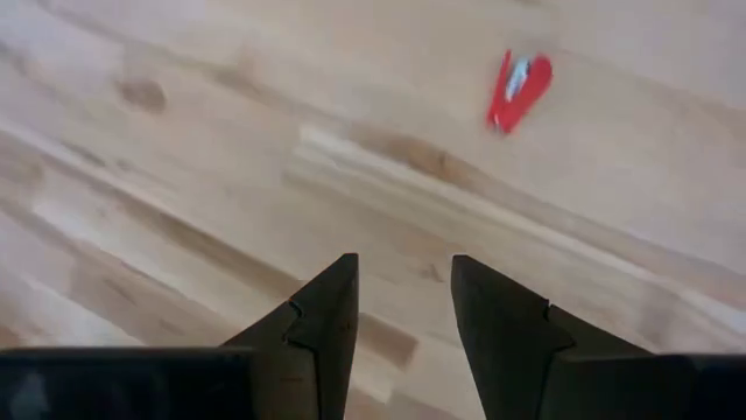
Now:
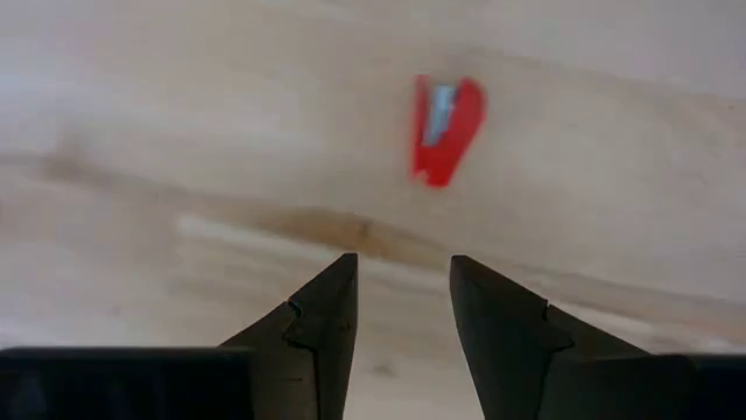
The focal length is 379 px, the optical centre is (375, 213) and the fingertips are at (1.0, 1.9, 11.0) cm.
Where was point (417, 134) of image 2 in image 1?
[498, 91]
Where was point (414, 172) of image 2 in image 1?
[488, 120]
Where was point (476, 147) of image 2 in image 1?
[538, 108]
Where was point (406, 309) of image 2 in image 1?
[461, 227]
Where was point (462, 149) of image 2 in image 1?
[527, 108]
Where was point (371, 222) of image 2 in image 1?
[447, 153]
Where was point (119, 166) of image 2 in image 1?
[273, 83]
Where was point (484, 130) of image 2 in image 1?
[546, 96]
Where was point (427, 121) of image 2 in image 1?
[508, 82]
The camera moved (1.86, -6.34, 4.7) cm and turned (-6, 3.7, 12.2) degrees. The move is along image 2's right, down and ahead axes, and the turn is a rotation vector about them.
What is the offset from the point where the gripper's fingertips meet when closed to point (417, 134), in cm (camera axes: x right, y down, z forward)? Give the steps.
Same point in image 1: (498, 91)
Lens distortion: small
Without the rotation = (498, 91) rotated by (6, -3.7, -12.2) degrees = (443, 27)
Shift in y = 27 - 134 = -107 px
Pixels from centre = 27 - 213 = -186 px
Depth = (focal length · move down - pixels from centre · move ahead) / shift = (379 · (-6.34) - (-186) · 4.7) / (-107) = (-2402.86 - (-874.2)) / (-107) = -1528.66 / (-107) = 14.3 cm
Right of the camera = (x - centre x) · depth / focal length = (417 - 375) · 14.3 / 379 = 1.6 cm
Down from the camera = (y - centre y) · depth / focal length = (134 - 213) · 14.3 / 379 = -3.0 cm
From the fingertips = (right, down, depth) - fingertips = (1.6, -3.0, 14.3) - (1.0, 1.9, 11.0) = (0.6, -4.9, 3.3) cm
Between the fingers? no
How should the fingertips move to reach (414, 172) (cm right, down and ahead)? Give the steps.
Same point in image 1: (488, 120)
Lens distortion: small
Without the rotation = (488, 120) rotated by (6, -3.7, -12.2) degrees = (439, 59)
Shift in y = 59 - 172 = -113 px
Pixels from centre = 59 - 213 = -154 px
Depth = (focal length · move down - pixels from centre · move ahead) / shift = (379 · (-6.34) - (-154) · 4.7) / (-113) = (-2402.86 - (-723.8)) / (-113) = -1679.06 / (-113) = 14.9 cm
Right of the camera = (x - centre x) · depth / focal length = (414 - 375) · 14.9 / 379 = 1.5 cm
Down from the camera = (y - centre y) · depth / focal length = (172 - 213) · 14.9 / 379 = -1.6 cm
From the fingertips = (right, down, depth) - fingertips = (1.5, -1.6, 14.9) - (1.0, 1.9, 11.0) = (0.5, -3.5, 3.9) cm
Between the fingers? no
